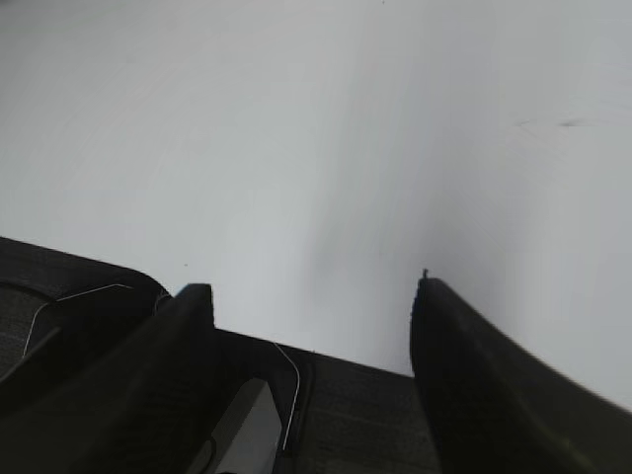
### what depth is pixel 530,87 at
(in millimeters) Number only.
319

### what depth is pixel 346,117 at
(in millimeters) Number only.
326

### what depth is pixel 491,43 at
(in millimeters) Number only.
322

